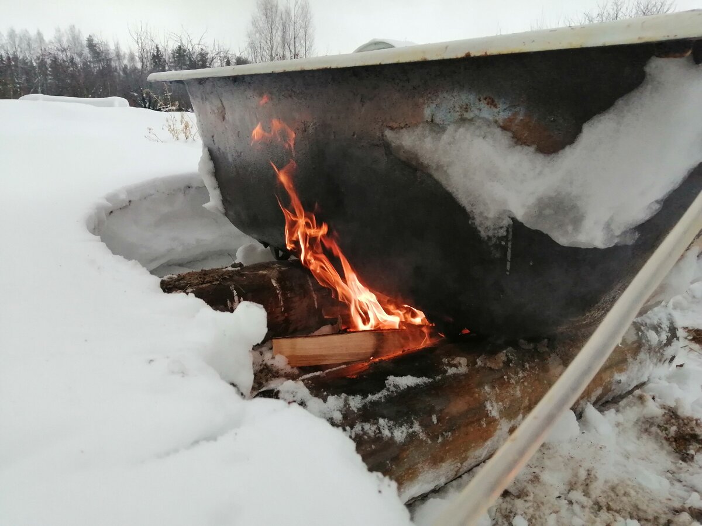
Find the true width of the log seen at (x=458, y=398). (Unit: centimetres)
22 cm
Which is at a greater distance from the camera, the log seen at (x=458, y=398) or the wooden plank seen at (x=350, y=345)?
The wooden plank is further away.
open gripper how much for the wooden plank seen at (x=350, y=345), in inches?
Close to 2 in.
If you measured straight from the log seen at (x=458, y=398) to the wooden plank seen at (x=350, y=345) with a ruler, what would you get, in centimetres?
Looks like 27 cm.
